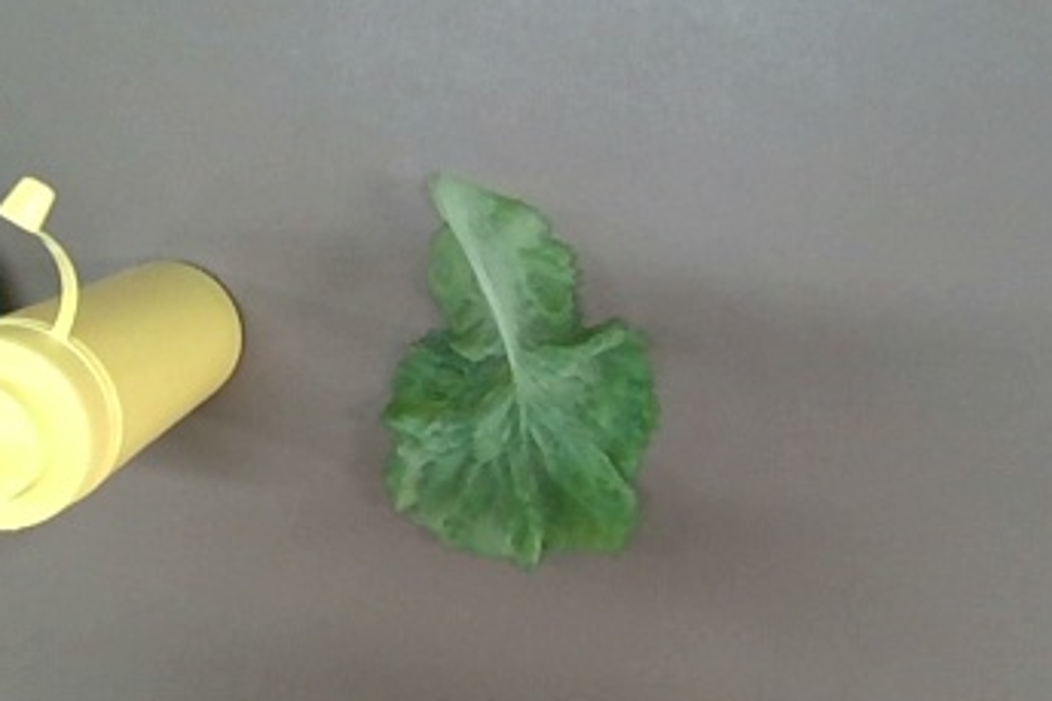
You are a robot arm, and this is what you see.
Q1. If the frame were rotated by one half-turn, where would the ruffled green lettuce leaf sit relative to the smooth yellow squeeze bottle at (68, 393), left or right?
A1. Left.

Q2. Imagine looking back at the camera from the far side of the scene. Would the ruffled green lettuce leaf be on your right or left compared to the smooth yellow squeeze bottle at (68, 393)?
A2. Left.

